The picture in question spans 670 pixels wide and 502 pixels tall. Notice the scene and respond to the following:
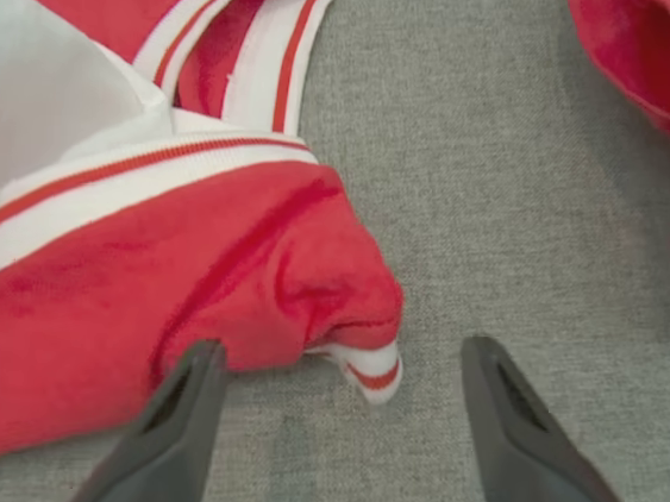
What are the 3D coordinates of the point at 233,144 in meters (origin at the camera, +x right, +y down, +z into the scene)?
(-0.023, -0.024, 0.138)

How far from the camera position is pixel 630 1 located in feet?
0.50

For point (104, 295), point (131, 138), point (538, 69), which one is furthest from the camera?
point (538, 69)

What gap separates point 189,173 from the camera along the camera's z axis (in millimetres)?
133

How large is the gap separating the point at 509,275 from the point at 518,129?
46 millimetres

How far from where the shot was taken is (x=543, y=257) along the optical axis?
0.16m

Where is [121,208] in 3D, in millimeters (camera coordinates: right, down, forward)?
(-47, -9, 130)

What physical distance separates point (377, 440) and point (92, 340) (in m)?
0.07

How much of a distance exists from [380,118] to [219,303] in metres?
0.08

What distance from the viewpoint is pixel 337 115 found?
18.0cm

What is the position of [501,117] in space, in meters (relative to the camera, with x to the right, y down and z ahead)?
(0.048, -0.038, 0.176)

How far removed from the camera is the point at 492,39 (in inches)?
7.47

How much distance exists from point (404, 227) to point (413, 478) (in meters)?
0.07

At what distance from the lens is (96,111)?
0.15m

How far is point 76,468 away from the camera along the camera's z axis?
0.14 m

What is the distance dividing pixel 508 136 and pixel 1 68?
13.4 centimetres

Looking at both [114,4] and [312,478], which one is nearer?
[312,478]

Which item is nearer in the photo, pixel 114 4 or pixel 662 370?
pixel 662 370

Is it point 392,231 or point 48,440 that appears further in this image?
point 392,231

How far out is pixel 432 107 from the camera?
0.18 meters

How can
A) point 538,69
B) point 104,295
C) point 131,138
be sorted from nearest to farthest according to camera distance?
point 104,295
point 131,138
point 538,69

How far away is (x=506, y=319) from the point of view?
0.491 ft

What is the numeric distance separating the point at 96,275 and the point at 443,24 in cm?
13.3
